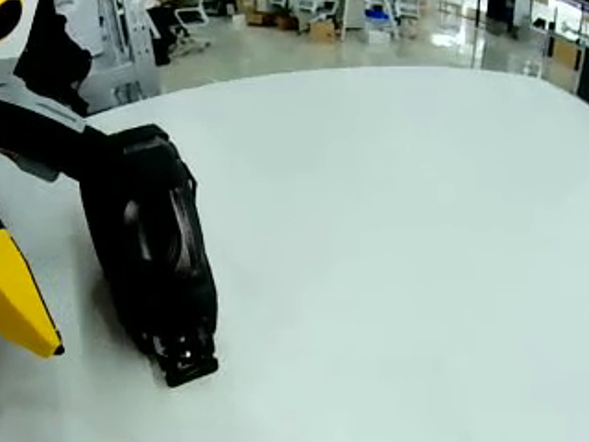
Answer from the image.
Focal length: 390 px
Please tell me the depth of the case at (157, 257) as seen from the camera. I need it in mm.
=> 152 millimeters.
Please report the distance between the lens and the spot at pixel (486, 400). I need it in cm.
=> 14.8 centimeters.
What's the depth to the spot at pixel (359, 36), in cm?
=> 409.0 centimeters.
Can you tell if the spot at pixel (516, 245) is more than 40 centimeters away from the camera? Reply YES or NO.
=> NO.
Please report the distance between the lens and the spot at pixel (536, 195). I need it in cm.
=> 28.5 centimeters.
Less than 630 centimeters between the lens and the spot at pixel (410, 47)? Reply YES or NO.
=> YES.
